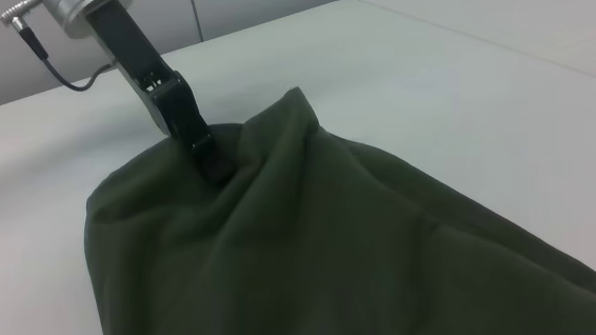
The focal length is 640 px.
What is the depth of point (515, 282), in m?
0.34
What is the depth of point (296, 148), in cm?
51.1
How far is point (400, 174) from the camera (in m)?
0.45
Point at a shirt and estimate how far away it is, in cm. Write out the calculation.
Position in the image: (343, 255)
Edges: (84, 240), (541, 240)
Size in pixels = 541 - 84 = 457 px
Physical size: about 30.1 cm
Depth = focal length * physical size / size in pixels = 640 * 30.1 / 457 = 42.2 cm
